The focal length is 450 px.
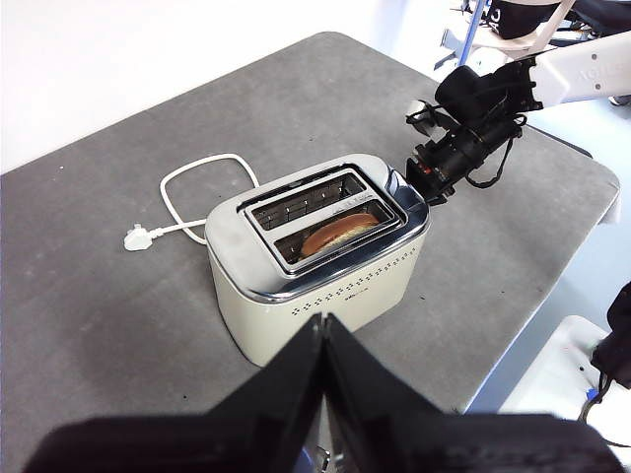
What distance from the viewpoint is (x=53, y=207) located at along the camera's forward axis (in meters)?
0.710

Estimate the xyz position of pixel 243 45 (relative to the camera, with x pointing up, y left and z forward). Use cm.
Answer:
(42.3, 17.6, 99.4)

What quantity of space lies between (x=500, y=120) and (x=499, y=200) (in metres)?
0.257

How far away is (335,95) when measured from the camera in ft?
3.203

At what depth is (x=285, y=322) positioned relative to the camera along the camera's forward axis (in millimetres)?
465

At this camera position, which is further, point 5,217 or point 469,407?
point 5,217

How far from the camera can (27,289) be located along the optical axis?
614 millimetres

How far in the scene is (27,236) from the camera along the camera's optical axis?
671mm

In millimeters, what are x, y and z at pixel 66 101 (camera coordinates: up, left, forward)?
(232, 436, 766)

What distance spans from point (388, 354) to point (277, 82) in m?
0.662

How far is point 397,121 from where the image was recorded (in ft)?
3.058

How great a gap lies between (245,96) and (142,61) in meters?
0.207

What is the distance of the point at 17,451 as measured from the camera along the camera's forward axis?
0.485 m

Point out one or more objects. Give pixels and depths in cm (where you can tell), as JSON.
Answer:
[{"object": "white power cord", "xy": [165, 187]}, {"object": "toaster", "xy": [326, 286], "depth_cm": 45.4}]

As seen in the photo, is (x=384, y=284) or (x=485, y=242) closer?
(x=384, y=284)

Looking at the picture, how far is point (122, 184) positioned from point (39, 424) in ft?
1.278

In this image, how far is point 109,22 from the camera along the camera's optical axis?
74.8 cm

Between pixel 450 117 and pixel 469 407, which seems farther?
pixel 450 117
